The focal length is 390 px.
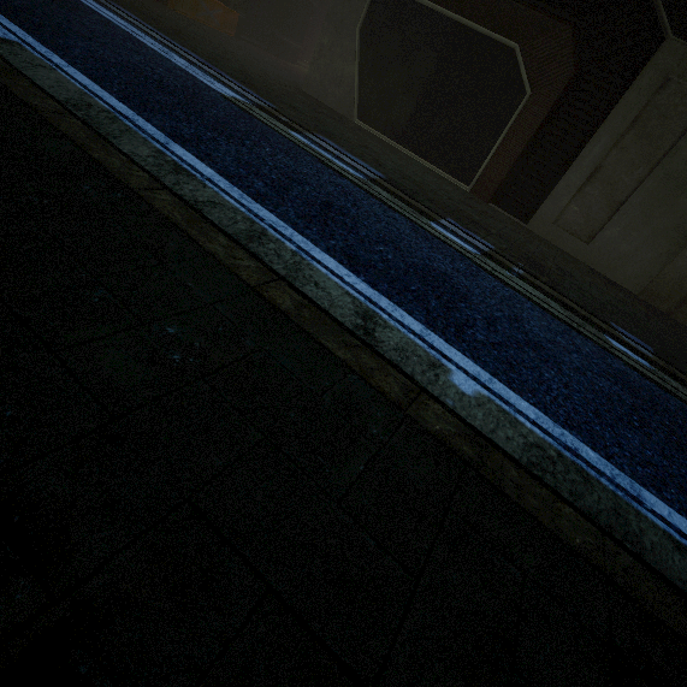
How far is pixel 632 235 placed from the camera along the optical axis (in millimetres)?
9052

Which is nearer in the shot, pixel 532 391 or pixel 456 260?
pixel 532 391

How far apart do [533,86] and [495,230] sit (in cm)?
433

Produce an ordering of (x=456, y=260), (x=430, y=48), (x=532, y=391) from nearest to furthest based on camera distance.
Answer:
1. (x=532, y=391)
2. (x=456, y=260)
3. (x=430, y=48)

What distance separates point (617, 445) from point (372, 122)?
11.1 metres

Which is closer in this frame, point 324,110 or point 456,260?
point 456,260

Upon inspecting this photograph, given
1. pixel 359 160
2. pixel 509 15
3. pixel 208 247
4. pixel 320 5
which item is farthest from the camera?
pixel 320 5

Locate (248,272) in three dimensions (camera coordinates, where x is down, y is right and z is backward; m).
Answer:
(-0.49, -0.65, -2.62)

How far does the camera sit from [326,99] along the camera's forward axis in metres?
11.7

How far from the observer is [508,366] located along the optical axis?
331 cm

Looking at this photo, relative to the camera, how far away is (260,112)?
6899 mm

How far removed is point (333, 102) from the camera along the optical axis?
11604mm

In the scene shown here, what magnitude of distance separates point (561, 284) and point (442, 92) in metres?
6.80

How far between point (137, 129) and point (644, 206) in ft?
33.9

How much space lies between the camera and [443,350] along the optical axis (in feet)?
9.91

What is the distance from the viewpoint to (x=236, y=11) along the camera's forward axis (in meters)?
15.2

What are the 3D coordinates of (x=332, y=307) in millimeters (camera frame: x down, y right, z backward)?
(-273, -80, -2845)

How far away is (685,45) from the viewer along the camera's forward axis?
7626mm

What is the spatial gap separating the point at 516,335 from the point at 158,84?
5.81 metres

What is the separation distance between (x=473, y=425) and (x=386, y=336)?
847 millimetres

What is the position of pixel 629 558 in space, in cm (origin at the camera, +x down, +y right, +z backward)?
(116, 154, -210)

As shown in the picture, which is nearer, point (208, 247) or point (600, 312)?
point (208, 247)

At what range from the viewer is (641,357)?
5.49 m
